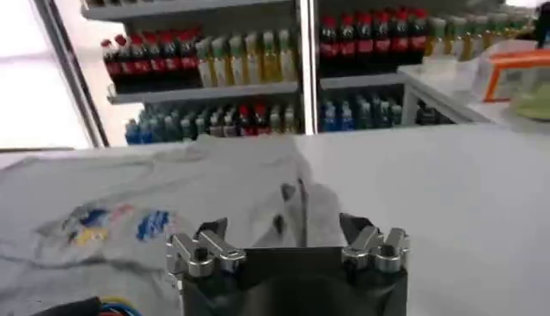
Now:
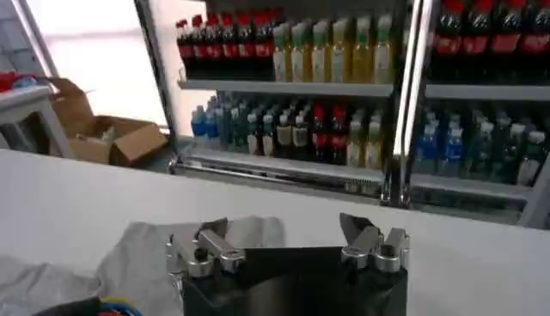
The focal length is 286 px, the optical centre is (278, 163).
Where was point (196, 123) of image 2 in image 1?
[130, 135]
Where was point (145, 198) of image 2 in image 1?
[139, 157]
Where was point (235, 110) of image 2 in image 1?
[168, 118]
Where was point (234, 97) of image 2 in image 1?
[164, 108]
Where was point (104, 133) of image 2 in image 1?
hidden
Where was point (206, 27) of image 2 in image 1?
[132, 45]
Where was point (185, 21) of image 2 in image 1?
[109, 41]
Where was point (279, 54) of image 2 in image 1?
[204, 65]
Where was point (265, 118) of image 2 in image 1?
[197, 121]
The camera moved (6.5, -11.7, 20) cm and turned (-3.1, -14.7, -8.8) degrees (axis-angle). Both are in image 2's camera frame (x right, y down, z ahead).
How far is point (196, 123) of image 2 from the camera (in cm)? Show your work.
Same point in image 1: (130, 135)
Lens distortion: small
Without the rotation = (130, 135) rotated by (3.1, 14.7, 8.8) degrees = (219, 107)
Disparity in x = 219 - 196 = 23 px
Pixels from centre = 219 - 278 = -59 px
Depth = (focal length · move right - pixels from centre · move ahead) / disparity = (286 · 6.5 - (-59) · 20) / 23 = (1859 - (-1180)) / 23 = 3039 / 23 = 132.1 cm
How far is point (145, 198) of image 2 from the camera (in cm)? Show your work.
Same point in image 1: (139, 157)
Lens distortion: small
Without the rotation = (139, 157) rotated by (3.1, 14.7, 8.8) degrees = (224, 128)
Disparity in x = 224 - 145 = 79 px
Pixels from centre = 224 - 278 = -54 px
Depth = (focal length · move right - pixels from centre · move ahead) / disparity = (286 · 6.5 - (-54) · 20) / 79 = (1859 - (-1080)) / 79 = 2939 / 79 = 37.2 cm
